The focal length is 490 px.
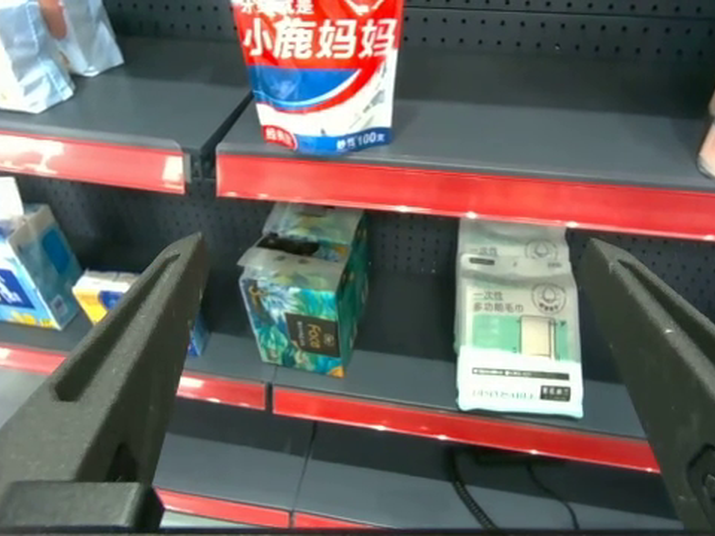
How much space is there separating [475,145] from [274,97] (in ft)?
0.63

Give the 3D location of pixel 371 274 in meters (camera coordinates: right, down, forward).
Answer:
(0.027, 0.014, 0.890)

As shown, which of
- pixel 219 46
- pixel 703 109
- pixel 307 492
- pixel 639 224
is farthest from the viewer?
pixel 307 492

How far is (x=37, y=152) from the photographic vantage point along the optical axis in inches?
19.20

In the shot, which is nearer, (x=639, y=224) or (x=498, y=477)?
(x=639, y=224)

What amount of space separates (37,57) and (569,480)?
3.640 ft

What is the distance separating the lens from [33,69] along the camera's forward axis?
1.654 feet

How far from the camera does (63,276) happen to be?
77.3 cm

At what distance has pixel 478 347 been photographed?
0.69m

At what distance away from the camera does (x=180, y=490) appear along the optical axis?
0.94m

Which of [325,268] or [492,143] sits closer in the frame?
[492,143]

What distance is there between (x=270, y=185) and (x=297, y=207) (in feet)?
0.88

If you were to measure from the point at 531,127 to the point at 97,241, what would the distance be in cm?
81.6

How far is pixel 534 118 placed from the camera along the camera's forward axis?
1.667 ft

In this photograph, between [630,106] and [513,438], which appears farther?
[513,438]

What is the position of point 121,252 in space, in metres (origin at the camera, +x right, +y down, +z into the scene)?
(-0.441, -0.028, 0.916)

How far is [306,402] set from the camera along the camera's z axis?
70.5 centimetres

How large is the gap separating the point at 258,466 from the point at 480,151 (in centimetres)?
79.4

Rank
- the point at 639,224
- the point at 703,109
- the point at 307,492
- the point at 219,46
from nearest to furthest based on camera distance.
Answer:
the point at 639,224 < the point at 703,109 < the point at 219,46 < the point at 307,492

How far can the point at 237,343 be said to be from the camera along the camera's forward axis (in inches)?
30.30

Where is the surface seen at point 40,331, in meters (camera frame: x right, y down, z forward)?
(-0.509, 0.102, 0.784)

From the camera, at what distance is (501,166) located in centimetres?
43.2

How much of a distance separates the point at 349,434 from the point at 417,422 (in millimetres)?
384
